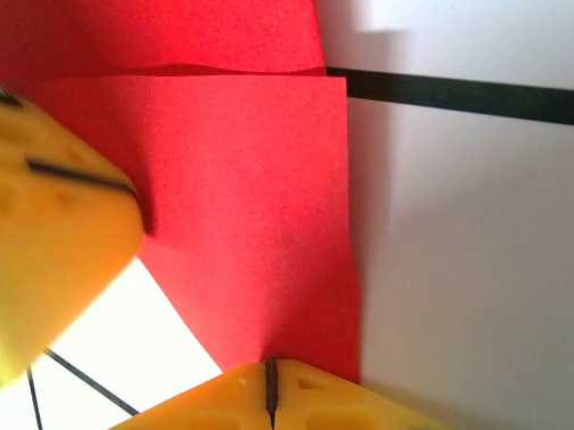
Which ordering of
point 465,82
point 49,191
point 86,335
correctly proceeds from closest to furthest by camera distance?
point 465,82, point 49,191, point 86,335

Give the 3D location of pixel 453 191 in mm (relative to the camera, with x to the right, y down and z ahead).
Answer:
(23, -3, 64)

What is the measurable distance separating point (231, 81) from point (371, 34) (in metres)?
0.02

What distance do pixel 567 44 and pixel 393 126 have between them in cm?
2.2

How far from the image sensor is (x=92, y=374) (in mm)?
139

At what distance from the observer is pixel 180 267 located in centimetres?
9.6

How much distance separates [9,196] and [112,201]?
0.02 m

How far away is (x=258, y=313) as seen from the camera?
0.09 m

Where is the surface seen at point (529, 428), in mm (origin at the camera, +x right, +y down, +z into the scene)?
(36, 32, 68)

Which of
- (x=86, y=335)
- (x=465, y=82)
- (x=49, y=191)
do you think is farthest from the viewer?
(x=86, y=335)

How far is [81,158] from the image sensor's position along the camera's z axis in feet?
0.31

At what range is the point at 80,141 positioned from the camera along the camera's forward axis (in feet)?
0.32

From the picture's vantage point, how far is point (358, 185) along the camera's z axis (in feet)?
0.23

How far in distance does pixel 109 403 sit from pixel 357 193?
11.3 cm

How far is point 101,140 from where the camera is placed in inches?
3.75

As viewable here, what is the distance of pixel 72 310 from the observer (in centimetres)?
8.3

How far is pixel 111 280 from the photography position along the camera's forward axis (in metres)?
0.09

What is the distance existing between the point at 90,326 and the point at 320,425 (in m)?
0.09

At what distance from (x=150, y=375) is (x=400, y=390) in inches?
2.84

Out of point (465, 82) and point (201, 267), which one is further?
point (201, 267)

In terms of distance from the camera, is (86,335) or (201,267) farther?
(86,335)

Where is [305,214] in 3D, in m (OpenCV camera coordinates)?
(0.003, 0.000, 0.074)
